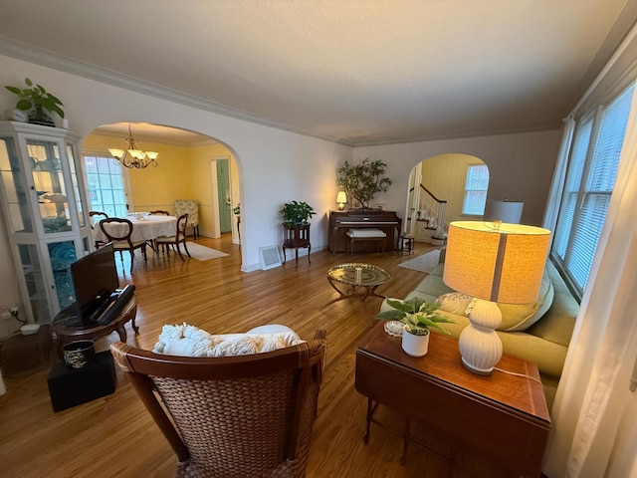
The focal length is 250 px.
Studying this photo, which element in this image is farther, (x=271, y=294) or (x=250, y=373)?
(x=271, y=294)

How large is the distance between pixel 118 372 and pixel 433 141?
6.03 metres

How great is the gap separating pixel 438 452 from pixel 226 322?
7.23 ft

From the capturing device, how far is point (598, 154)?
223cm

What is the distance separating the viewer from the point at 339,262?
16.7 feet

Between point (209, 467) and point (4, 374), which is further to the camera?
point (4, 374)

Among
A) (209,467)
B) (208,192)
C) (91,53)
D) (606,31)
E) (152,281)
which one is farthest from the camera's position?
(208,192)

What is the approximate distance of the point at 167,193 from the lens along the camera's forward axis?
22.4 feet

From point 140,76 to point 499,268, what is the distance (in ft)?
11.6

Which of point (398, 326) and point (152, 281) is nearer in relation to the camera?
point (398, 326)

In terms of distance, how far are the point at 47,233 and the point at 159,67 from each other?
1816mm

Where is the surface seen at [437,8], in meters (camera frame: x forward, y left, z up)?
(1.58, -0.74, 1.43)

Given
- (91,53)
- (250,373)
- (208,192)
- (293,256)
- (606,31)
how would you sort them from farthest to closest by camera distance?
(208,192) → (293,256) → (91,53) → (606,31) → (250,373)

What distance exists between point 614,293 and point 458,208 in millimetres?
6790

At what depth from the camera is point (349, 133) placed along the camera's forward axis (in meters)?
5.29

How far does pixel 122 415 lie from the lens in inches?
65.9

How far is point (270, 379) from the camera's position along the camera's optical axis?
85 cm

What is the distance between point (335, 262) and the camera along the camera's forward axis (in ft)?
16.8

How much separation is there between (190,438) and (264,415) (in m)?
0.32

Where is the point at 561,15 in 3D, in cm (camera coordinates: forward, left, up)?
(163, -156, 143)

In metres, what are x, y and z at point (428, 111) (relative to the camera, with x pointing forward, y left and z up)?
(3.63, -1.57, 1.82)

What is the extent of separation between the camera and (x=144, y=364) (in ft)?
2.42

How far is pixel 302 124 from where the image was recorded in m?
4.59
